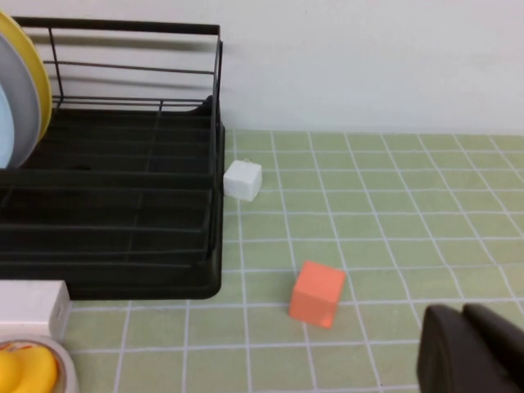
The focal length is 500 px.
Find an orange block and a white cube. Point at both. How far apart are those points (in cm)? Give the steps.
Orange block: at (317, 291), depth ≈ 41.3 cm
White cube: at (242, 178), depth ≈ 54.9 cm
Offset in the image plane ≈ 12.2 cm
Depth offset = 54.9 - 41.3 = 13.6 cm
Distance = √(offset in the image plane² + depth offset²) = √(12.2² + 13.6²) = 18.3 cm
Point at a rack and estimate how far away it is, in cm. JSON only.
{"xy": [111, 208], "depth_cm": 50.6}
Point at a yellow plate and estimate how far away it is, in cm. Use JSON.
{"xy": [33, 60], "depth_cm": 48.3}
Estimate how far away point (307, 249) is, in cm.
49.8
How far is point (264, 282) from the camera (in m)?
0.461
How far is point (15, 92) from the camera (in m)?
0.488
